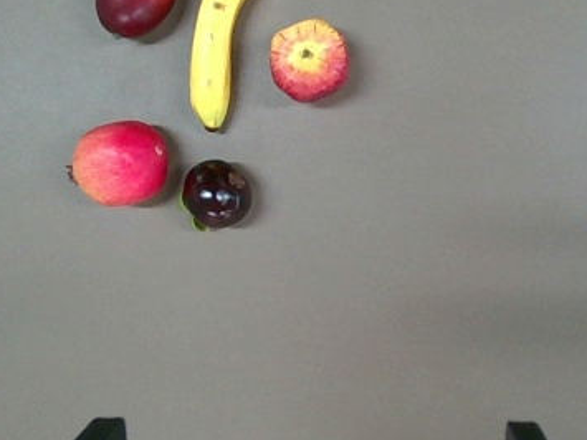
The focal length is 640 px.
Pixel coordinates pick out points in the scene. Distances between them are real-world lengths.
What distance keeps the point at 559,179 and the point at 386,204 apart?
16.2 centimetres

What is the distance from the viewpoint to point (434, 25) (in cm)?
56.8

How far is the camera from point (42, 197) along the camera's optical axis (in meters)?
0.625

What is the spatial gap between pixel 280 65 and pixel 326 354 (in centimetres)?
27.2

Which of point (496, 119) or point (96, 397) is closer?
point (496, 119)

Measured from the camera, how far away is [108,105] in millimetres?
609

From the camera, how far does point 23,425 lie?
652 millimetres

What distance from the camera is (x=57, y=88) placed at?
2.007ft

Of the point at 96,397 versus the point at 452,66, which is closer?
the point at 452,66

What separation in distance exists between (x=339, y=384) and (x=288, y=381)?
0.049 m

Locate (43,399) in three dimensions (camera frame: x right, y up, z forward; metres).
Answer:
(-0.241, -0.174, 0.647)

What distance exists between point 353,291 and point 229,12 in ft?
0.898

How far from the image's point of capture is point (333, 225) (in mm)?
598

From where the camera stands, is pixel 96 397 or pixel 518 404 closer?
pixel 518 404

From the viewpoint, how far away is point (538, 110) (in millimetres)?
566

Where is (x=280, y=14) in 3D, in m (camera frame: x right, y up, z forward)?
(-0.011, 0.187, 0.582)

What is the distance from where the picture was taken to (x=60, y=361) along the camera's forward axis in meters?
0.641

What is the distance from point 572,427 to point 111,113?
0.528 m

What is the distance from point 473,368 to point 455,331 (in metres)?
0.040

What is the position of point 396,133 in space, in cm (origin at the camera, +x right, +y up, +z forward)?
(9.5, 8.0, 58.2)

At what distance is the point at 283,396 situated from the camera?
24.44 inches
